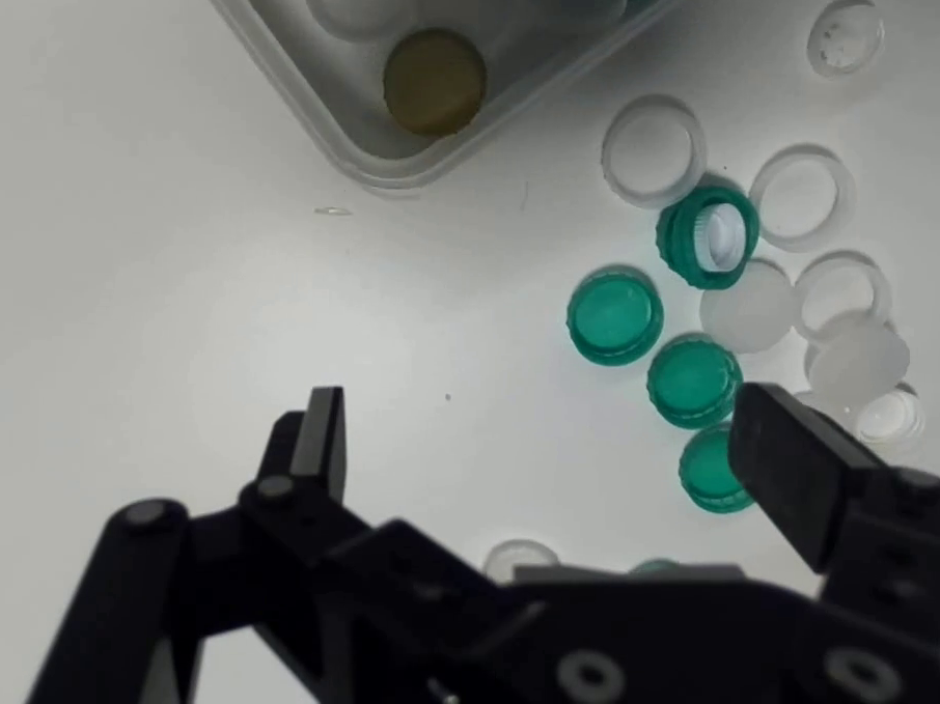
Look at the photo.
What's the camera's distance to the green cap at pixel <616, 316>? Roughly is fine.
around 312 millimeters
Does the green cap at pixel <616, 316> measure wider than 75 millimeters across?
nope
